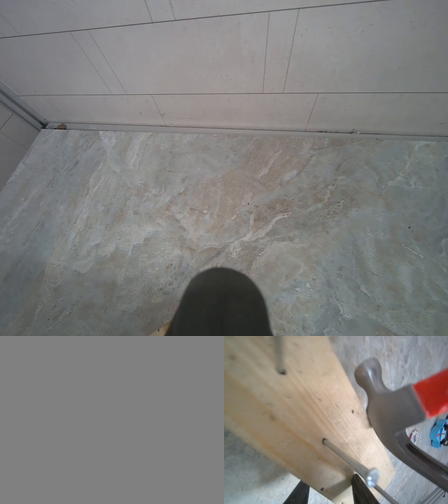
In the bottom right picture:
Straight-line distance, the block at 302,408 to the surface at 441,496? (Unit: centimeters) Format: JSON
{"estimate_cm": 70.2}

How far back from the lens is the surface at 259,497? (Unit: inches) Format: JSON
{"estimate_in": 3.3}

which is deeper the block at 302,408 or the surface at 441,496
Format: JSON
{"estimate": "surface at 441,496"}

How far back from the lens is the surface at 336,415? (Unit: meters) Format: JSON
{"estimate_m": 0.073}

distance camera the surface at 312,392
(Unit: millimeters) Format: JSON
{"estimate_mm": 64}

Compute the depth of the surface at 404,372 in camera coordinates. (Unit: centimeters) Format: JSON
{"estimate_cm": 17.7}

